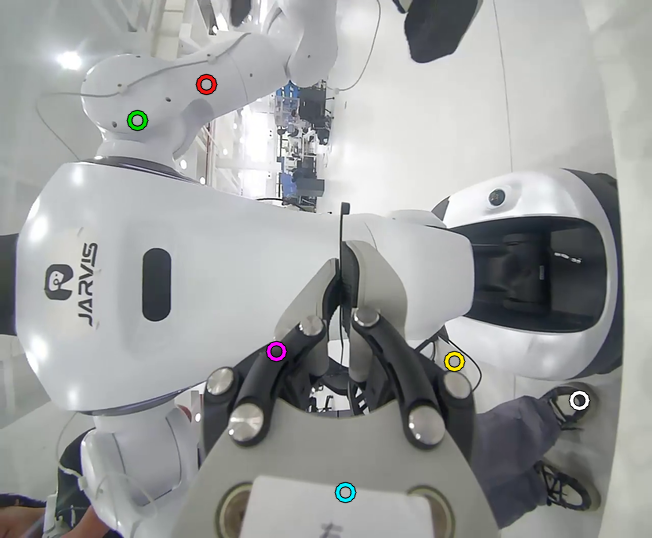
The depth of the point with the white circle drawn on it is 689 mm.
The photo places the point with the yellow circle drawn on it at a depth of 1470 mm.
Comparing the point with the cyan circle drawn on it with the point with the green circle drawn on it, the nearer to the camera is the point with the cyan circle drawn on it.
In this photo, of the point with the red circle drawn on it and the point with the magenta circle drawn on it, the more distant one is the point with the red circle drawn on it.
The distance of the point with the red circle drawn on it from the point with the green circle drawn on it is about 105 mm.
